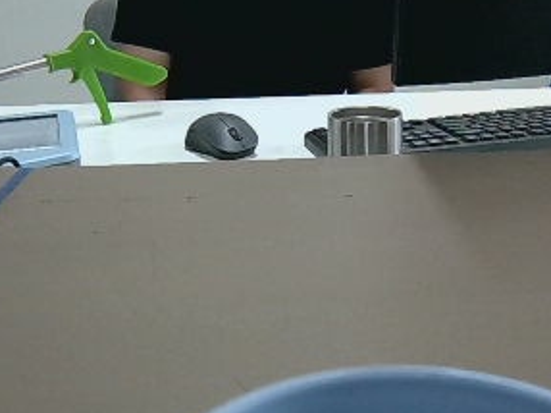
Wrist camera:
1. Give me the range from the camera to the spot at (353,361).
36.2 centimeters
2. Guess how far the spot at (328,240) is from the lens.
49.4 centimeters
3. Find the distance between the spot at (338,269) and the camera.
45.5 centimeters
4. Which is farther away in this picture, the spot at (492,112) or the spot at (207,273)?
the spot at (492,112)
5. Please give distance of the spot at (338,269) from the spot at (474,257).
7.3 centimeters
